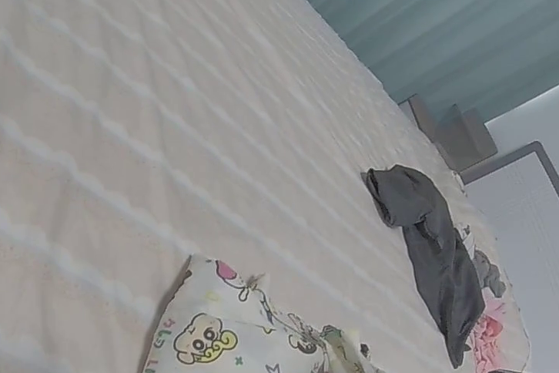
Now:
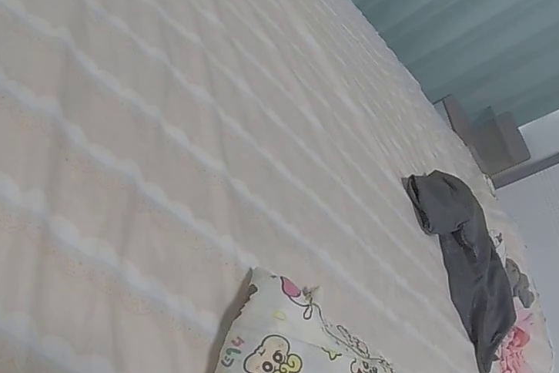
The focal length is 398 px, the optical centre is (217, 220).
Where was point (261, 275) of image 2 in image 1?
[197, 260]
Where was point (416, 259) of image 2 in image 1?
[378, 251]
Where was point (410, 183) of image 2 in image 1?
[369, 177]
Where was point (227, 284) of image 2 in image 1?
[165, 271]
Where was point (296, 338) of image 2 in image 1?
[230, 317]
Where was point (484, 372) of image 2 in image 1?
[456, 362]
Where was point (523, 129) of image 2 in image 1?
[490, 125]
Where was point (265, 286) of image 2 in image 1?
[199, 270]
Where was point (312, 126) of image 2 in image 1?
[261, 122]
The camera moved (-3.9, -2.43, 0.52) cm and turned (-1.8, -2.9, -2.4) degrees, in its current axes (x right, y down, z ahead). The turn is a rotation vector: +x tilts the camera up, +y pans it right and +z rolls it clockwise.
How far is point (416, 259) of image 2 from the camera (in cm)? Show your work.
In image 1: (378, 251)
Lens distortion: too large to triangulate
Depth by eye: about 71.0 cm
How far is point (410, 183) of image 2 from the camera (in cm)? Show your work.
In image 1: (369, 177)
Lens distortion: too large to triangulate
Depth by eye: about 79.5 cm
